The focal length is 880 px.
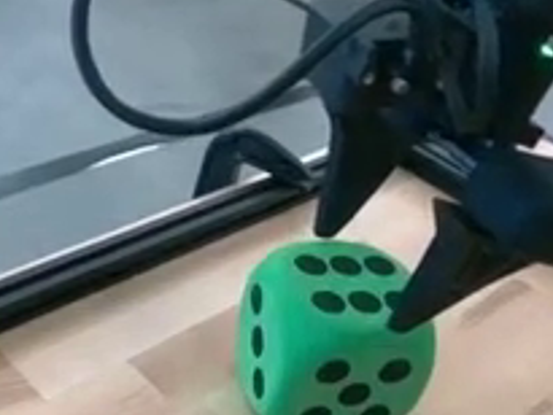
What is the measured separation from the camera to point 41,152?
7.175ft

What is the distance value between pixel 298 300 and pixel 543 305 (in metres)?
0.255

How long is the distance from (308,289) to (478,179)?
0.112 meters

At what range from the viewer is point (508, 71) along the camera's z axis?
0.371 meters

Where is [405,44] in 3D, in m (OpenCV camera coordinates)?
(0.050, -0.063, 0.360)

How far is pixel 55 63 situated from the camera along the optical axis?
2.617m

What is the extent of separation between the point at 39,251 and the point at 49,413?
1491 millimetres

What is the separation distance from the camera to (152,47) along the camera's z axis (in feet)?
9.414

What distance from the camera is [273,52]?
3.057 meters

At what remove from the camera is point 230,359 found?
1.599 feet

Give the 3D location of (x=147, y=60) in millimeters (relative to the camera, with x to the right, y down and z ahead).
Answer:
(-414, -457, 2783)

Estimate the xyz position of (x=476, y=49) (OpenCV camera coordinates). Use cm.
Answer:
(7.7, -6.1, 36.0)

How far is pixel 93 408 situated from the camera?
43.1 centimetres

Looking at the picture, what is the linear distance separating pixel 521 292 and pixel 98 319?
0.302 metres

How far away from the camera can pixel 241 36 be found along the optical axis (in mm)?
3097

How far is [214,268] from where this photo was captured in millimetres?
554

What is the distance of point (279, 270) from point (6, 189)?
1.695 m

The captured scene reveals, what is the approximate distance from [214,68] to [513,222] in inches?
101.17
